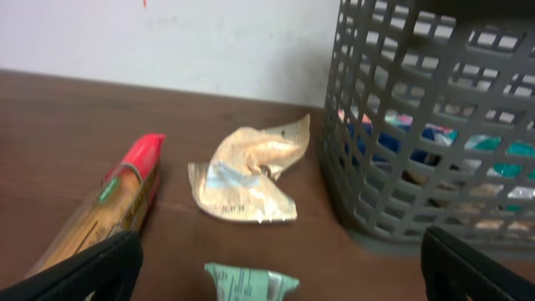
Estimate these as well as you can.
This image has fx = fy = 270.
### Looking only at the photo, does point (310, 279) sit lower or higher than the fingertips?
Point (310, 279) is lower in the photo.

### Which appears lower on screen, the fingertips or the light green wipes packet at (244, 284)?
In the camera image, the light green wipes packet at (244, 284) appears lower than the fingertips.

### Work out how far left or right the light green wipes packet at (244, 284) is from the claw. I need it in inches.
0.8 inches left to line up with the light green wipes packet at (244, 284).

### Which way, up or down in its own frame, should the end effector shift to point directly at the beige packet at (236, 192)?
In gripper coordinates, the vertical direction toward the beige packet at (236, 192) is down.

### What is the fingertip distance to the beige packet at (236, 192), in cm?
That's about 21.0 centimeters.

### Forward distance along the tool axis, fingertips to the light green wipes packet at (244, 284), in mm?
About 80 millimeters along the axis.

